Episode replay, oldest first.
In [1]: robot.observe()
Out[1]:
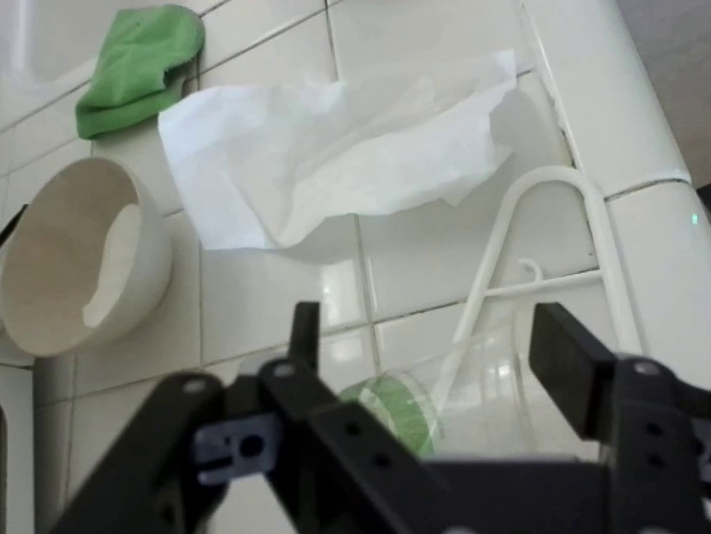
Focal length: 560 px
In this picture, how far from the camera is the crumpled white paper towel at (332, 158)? 323 millimetres
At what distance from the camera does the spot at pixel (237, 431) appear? 112 millimetres
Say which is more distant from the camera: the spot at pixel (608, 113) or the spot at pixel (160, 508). the spot at pixel (608, 113)
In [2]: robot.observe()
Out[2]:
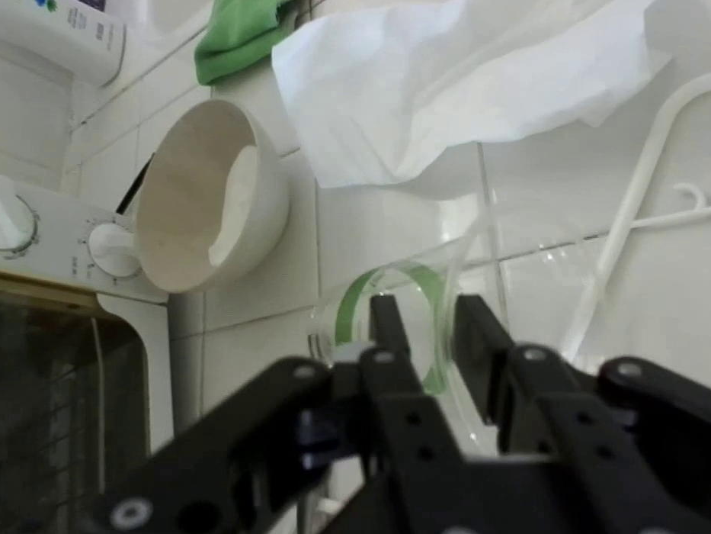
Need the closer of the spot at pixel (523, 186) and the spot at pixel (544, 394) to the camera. the spot at pixel (544, 394)
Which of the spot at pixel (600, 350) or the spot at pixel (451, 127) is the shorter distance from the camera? the spot at pixel (600, 350)
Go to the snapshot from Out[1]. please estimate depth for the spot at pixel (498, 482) 92 millimetres
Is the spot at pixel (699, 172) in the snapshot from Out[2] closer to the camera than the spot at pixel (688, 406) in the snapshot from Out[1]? no
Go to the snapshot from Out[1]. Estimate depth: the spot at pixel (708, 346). 226 millimetres
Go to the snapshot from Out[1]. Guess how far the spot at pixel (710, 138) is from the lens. 1153 millimetres
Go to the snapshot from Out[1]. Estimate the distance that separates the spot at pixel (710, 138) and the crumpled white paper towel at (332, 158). 1115 millimetres
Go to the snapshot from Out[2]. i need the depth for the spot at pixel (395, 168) 304 millimetres
